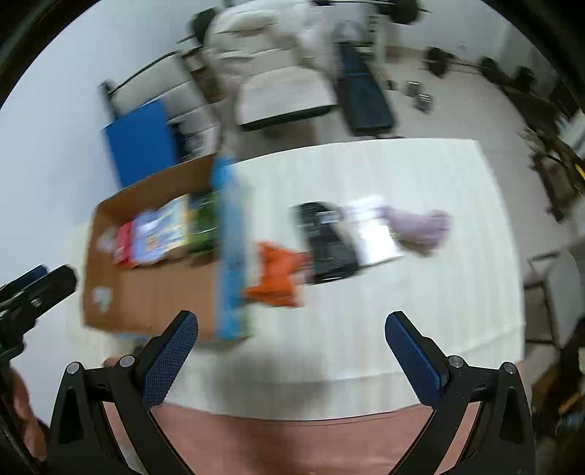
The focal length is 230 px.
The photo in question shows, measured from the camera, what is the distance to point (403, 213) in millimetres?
304

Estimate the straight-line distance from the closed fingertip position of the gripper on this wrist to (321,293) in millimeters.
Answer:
190

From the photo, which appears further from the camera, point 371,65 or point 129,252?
point 371,65

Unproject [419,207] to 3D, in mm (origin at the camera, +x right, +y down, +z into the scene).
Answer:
(204, -64, 311)

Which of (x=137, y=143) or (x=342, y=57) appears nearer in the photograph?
(x=137, y=143)

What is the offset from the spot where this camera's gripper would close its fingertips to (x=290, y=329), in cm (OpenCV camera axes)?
(-0.1, 8.0, 17.9)

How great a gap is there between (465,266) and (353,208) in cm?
20.7

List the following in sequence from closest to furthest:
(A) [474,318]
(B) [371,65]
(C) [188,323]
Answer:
(C) [188,323] < (A) [474,318] < (B) [371,65]

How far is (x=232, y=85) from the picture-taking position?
89.1 cm

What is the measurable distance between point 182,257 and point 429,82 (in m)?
2.021

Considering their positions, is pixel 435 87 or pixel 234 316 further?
pixel 435 87

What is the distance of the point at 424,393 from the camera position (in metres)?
0.062

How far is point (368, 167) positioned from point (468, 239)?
0.686 feet

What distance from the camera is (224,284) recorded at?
0.233m

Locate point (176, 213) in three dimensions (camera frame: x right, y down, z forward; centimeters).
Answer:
(-18.4, -5.5, 32.9)

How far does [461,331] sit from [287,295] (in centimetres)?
27.7

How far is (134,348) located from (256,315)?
0.293m

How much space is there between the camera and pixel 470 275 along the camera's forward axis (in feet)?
0.883

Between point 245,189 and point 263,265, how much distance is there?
144 mm

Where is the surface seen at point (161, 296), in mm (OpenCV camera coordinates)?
(-231, 88, 352)

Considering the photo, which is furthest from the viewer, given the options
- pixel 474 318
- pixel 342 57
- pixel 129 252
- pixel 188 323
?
pixel 342 57

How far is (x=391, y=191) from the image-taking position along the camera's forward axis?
32.6 cm

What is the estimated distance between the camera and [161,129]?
0.661 meters

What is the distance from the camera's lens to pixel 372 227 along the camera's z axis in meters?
0.319

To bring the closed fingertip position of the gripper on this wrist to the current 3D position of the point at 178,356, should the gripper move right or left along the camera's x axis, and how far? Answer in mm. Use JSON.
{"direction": "left", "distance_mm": 53}

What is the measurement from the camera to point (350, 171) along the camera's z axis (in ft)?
1.137

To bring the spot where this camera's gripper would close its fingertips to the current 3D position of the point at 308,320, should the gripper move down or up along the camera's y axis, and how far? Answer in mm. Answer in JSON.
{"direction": "down", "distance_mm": 66}
